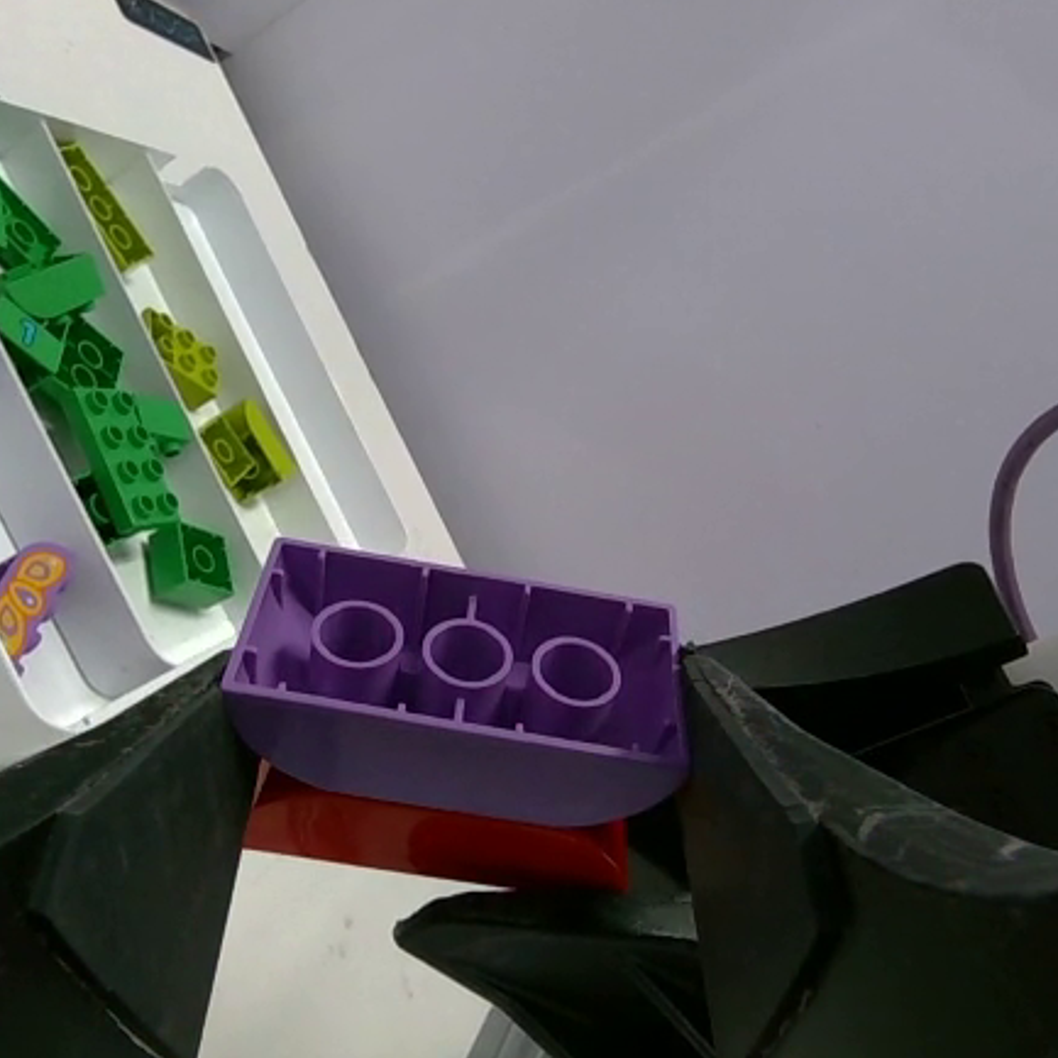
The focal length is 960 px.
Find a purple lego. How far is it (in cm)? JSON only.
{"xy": [387, 680], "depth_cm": 13.4}
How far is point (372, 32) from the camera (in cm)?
76.5
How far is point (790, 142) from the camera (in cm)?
69.8
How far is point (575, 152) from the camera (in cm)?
74.1
